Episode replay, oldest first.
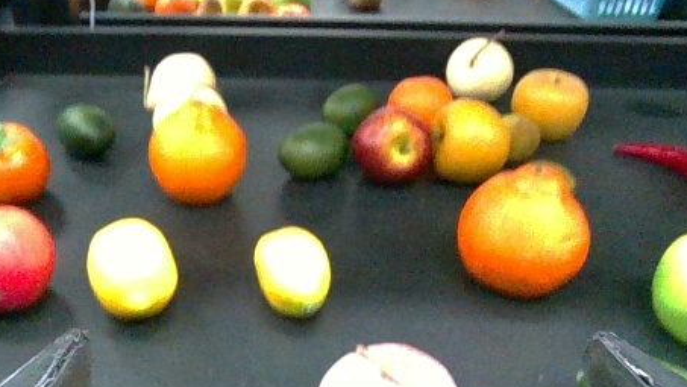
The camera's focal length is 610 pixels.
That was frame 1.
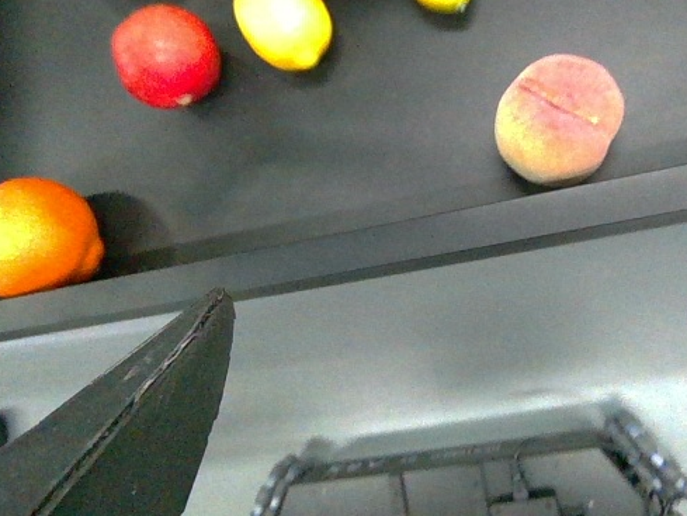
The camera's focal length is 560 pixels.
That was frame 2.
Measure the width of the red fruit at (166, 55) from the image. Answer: about 77mm
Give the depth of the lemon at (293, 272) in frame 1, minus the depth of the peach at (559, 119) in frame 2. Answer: 115mm
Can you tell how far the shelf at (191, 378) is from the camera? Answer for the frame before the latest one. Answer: about 414mm
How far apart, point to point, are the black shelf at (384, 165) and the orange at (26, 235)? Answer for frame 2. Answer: about 270mm
